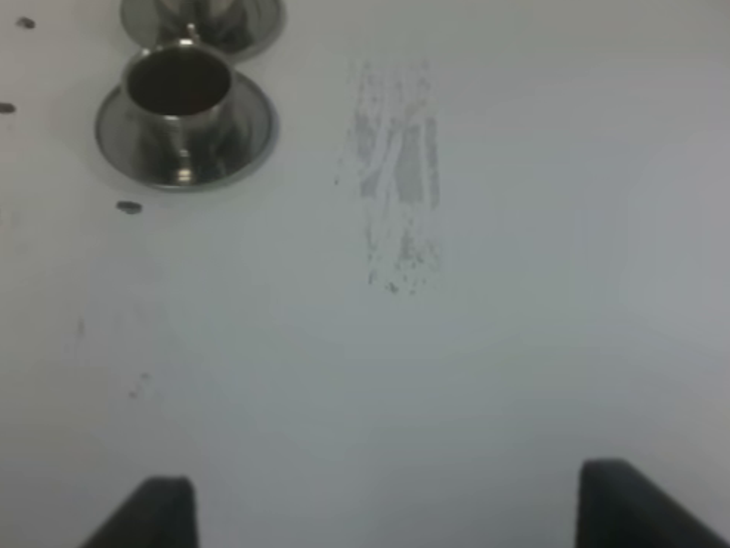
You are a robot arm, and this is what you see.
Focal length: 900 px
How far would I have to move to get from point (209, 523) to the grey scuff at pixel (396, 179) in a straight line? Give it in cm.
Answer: Straight line: 20.8 cm.
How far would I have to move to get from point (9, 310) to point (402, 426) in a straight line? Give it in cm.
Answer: Straight line: 19.1 cm.
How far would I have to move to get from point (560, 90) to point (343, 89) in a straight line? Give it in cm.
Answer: Straight line: 12.6 cm.
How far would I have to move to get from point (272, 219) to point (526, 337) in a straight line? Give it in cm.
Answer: Straight line: 14.1 cm.
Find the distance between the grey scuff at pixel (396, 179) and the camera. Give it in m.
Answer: Maybe 0.481 m.
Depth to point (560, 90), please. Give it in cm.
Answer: Point (560, 90) sits about 52.9 cm away.
